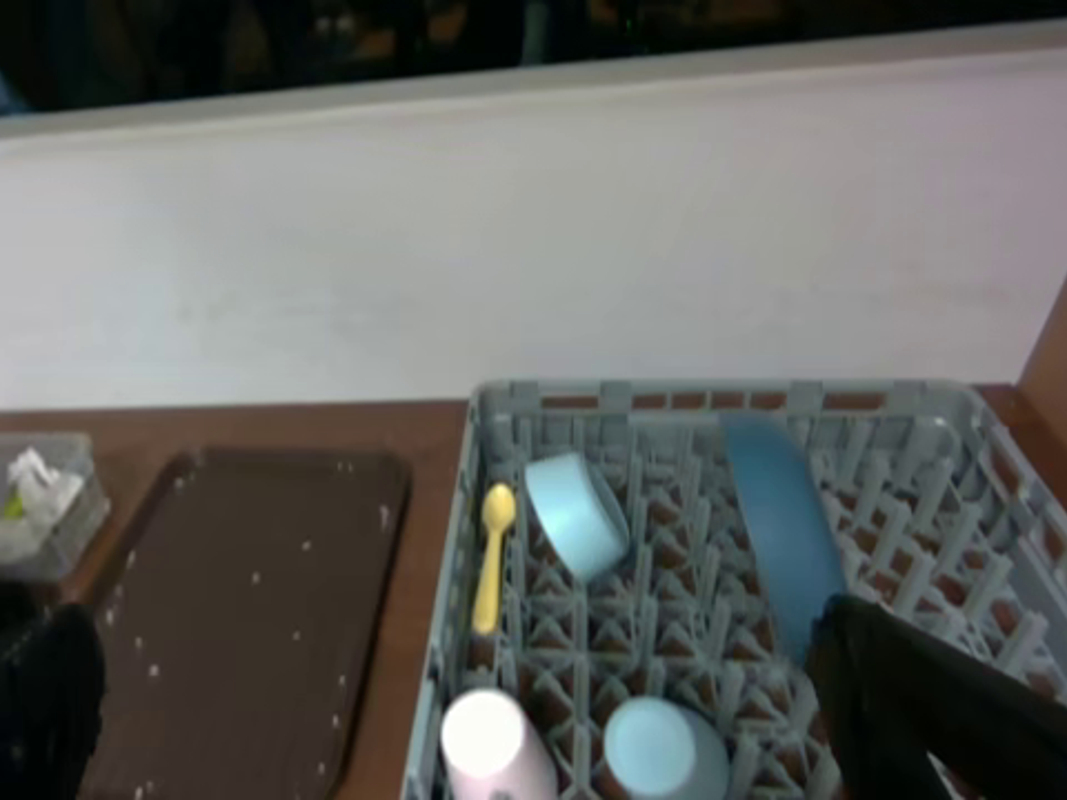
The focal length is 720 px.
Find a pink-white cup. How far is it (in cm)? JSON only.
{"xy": [490, 745], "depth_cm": 46.5}
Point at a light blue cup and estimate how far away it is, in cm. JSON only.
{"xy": [570, 492], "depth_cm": 61.4}
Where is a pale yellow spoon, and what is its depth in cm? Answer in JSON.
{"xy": [501, 507], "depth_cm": 71.4}
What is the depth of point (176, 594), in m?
0.720
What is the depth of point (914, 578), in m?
0.609
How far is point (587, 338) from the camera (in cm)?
84.0
